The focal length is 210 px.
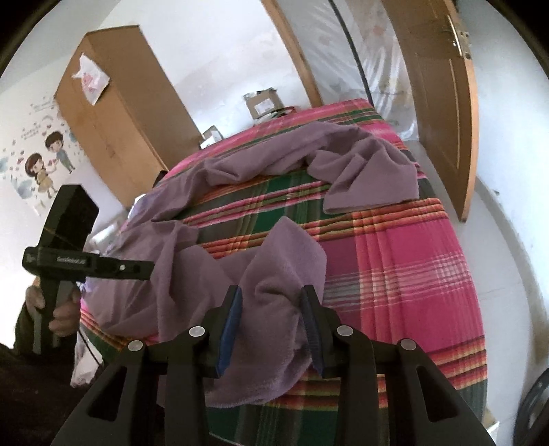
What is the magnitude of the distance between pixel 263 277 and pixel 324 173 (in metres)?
0.17

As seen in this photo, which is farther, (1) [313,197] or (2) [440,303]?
(1) [313,197]

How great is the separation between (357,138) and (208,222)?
0.25 meters

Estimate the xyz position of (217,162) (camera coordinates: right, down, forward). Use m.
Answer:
(-0.098, -0.127, 0.345)

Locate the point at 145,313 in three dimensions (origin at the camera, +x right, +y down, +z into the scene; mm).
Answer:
(-141, 86, 192)

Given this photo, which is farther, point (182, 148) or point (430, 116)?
point (182, 148)

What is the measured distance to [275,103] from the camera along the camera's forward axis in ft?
4.08

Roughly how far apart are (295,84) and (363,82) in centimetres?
59.4

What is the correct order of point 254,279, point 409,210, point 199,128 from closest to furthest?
point 254,279, point 409,210, point 199,128

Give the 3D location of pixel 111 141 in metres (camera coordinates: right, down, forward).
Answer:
(-1.208, -0.699, 1.110)

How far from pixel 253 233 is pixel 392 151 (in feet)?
0.62

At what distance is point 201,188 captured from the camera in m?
0.38

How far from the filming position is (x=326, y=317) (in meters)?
0.09

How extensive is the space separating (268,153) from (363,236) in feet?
0.60

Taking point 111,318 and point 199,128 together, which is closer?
point 111,318

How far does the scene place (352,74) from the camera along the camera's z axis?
4.027ft

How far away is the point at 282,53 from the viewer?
1026mm

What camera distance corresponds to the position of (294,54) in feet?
3.33

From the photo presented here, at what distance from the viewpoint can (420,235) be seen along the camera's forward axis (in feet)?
0.49

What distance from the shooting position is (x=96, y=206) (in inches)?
8.89

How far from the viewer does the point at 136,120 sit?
1010 mm

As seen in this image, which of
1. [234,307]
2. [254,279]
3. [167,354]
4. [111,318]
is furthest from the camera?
[111,318]

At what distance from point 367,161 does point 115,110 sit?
154.8 cm
